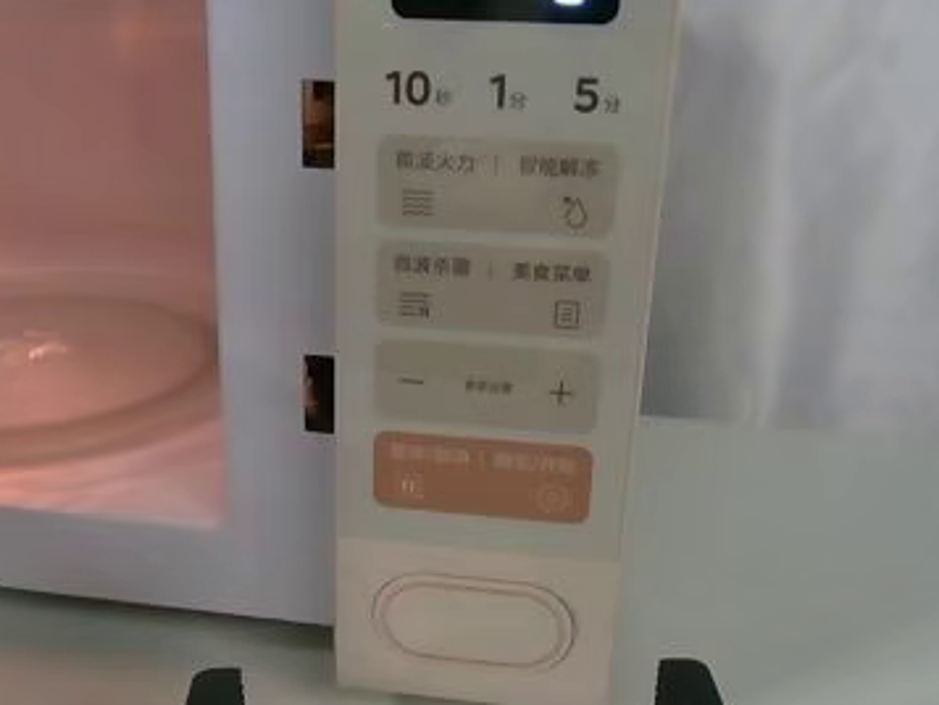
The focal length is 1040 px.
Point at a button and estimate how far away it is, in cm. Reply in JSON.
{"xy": [430, 614], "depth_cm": 29.6}
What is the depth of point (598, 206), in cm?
25.0
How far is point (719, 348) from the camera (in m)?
0.62
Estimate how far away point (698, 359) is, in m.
0.62
